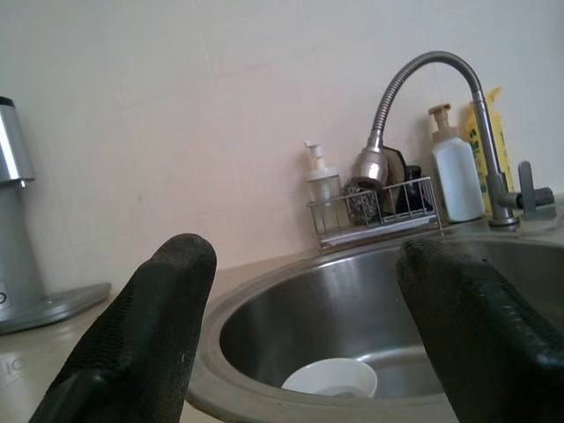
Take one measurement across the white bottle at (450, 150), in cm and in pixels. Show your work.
Real size ≈ 18.7 cm
Opposite edges: (439, 105), (468, 219)
Apparent size = √((468 − 439)² + (219 − 105)²) = 118 px
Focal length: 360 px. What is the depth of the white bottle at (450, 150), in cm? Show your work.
Distance from the camera = focal length × real size / apparent size = 360 × 18.7 / 118 = 57.1 cm
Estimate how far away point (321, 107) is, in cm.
63.5
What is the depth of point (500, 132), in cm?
56.9
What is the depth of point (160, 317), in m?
0.064
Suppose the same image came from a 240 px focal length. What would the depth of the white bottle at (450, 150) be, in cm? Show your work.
Distance from the camera = focal length × real size / apparent size = 240 × 18.7 / 118 = 38.0 cm
